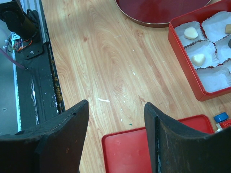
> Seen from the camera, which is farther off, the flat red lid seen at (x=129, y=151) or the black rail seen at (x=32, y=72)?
The more distant is the black rail.
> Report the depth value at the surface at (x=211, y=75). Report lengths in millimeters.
Maybe 350 millimeters.
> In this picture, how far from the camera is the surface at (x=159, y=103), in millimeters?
About 370 millimeters from the camera.
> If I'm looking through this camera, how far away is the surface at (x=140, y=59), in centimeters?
Depth: 42 centimeters.
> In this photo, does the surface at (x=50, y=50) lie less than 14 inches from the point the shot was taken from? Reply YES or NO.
NO.
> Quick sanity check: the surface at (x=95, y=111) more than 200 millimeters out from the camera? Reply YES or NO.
YES.
